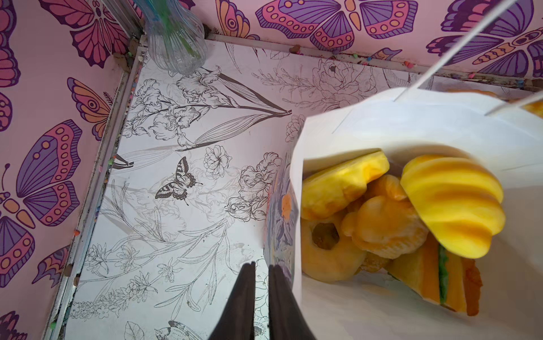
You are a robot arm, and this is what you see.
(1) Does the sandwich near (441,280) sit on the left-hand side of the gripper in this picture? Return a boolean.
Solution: False
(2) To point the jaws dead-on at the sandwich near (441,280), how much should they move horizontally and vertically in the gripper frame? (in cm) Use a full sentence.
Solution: To center the sandwich near (441,280) on the tool axis, the gripper moves 16.2cm to the right and 7.8cm down.
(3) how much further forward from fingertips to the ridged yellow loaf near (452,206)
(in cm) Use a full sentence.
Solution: The forward distance from the fingertips along the gripper's axis to the ridged yellow loaf near (452,206) is 6.6cm.
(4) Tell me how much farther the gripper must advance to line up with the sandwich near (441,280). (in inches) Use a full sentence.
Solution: Measured along the approach axis, the fingertips are short of the sandwich near (441,280) by 2.0in.
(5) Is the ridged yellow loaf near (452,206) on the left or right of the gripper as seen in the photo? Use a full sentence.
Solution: Relative to the end effector, the ridged yellow loaf near (452,206) falls on the right.
